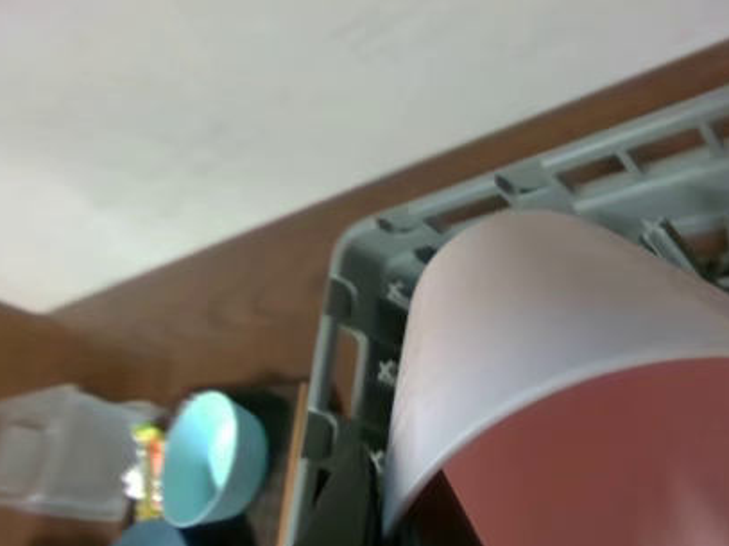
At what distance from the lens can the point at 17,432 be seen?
876 mm

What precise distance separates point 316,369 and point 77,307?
0.865 m

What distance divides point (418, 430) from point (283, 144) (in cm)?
51.9

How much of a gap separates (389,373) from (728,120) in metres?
0.264

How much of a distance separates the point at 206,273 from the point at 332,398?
0.439m

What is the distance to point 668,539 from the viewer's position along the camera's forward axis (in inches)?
4.79

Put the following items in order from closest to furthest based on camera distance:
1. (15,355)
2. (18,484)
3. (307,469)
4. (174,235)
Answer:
(307,469) → (174,235) → (18,484) → (15,355)

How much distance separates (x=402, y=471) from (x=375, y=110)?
18.18 inches

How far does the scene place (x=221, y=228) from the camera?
2.451 ft

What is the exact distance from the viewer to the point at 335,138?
0.549m

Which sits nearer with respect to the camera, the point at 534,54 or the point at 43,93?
the point at 534,54

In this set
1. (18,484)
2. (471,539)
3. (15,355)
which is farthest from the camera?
(15,355)

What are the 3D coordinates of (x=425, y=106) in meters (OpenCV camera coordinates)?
(0.052, -0.141, 0.492)

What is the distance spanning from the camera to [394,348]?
1.428ft

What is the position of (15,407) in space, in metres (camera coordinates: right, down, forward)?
(-0.500, 0.193, 0.835)

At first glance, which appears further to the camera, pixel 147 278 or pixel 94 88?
pixel 147 278

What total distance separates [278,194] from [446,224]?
11.77 inches

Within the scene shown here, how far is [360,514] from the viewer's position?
68mm

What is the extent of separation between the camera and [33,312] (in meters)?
1.240

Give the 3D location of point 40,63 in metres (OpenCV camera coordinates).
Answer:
(-0.291, -0.188, 0.524)

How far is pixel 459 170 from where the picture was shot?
52.0 cm

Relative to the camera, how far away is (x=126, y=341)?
86.8 centimetres

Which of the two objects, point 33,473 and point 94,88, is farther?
point 33,473
